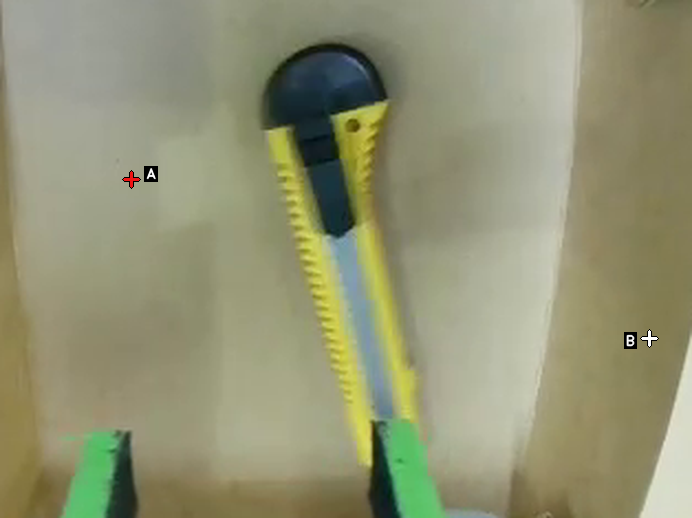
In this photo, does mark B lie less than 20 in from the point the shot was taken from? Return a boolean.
true
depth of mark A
9.6 in
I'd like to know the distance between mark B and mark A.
6.4 in
